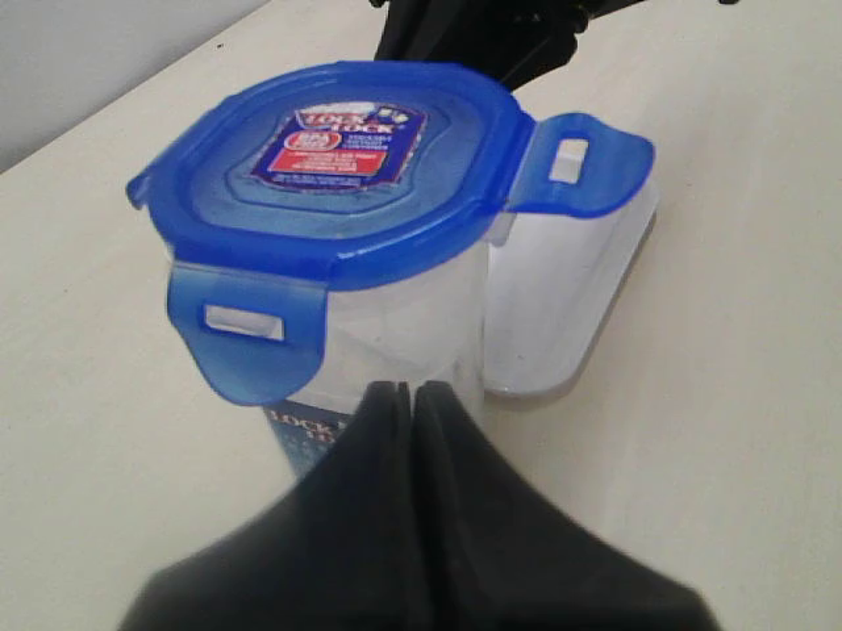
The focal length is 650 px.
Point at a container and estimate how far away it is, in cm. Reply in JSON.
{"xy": [329, 209], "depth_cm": 13.5}
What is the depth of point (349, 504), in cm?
7.4
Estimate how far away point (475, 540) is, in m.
0.066
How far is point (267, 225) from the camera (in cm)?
13.4
